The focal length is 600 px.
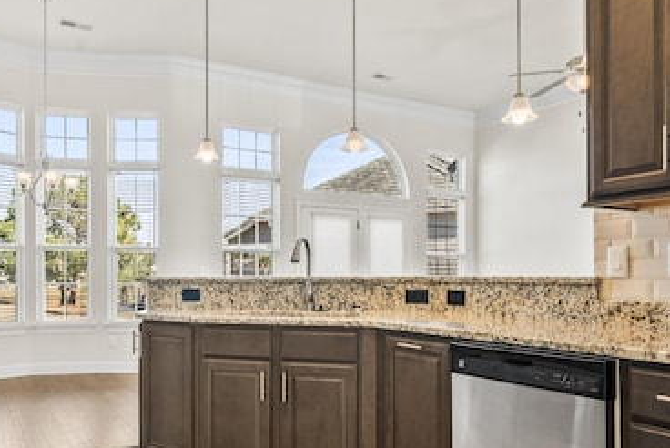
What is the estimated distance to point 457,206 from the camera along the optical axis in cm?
920

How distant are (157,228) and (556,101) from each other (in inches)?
209

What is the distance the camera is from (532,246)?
837 cm

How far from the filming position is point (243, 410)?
291 centimetres

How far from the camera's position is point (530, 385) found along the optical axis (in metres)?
2.02

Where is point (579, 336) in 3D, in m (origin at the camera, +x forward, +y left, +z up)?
(2.15, -0.87, -0.41)

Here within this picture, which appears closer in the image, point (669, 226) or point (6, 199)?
point (669, 226)

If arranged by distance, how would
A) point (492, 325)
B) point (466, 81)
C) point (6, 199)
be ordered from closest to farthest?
point (492, 325)
point (6, 199)
point (466, 81)

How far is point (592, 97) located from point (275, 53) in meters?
4.98

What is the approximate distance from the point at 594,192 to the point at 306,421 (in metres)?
1.62

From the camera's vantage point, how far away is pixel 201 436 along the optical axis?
297cm

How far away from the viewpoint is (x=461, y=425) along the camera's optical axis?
2.25 metres

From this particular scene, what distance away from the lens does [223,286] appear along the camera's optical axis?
360 cm

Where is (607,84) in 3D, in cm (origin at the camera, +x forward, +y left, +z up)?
(230, -98, 49)

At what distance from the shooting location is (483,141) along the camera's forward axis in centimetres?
926

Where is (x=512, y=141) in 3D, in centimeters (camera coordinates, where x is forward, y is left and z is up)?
(873, -247, 112)

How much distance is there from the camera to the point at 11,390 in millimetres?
5354

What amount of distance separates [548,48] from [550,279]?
487 cm

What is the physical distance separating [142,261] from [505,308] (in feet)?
16.1

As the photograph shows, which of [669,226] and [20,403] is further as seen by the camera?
[20,403]

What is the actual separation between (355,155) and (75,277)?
4018 millimetres

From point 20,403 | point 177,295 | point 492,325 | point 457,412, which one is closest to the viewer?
point 457,412

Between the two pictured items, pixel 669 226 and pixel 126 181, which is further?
pixel 126 181
